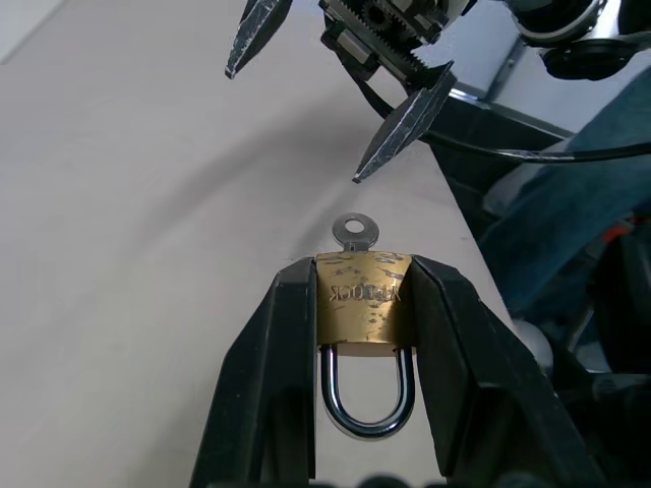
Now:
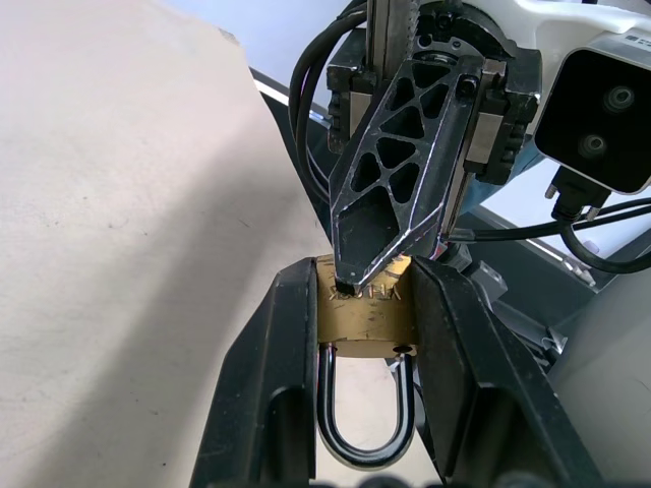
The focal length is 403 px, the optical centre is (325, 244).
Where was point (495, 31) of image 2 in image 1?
out of view
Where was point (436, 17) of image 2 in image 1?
out of view
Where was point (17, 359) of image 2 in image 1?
[233, 234]
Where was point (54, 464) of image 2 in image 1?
[251, 286]
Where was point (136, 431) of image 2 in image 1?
hidden
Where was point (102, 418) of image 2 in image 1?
[276, 270]
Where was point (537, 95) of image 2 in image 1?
out of view
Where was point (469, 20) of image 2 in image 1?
out of view
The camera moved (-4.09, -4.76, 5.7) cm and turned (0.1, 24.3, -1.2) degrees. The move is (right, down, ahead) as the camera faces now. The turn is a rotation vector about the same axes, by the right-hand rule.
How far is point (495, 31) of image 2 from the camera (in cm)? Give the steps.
Same point in image 1: out of view, so can't triangulate
Depth by eye: about 12.1 cm
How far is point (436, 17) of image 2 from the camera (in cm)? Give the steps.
Same point in image 1: out of view, so can't triangulate
Depth by eye: about 12.1 cm
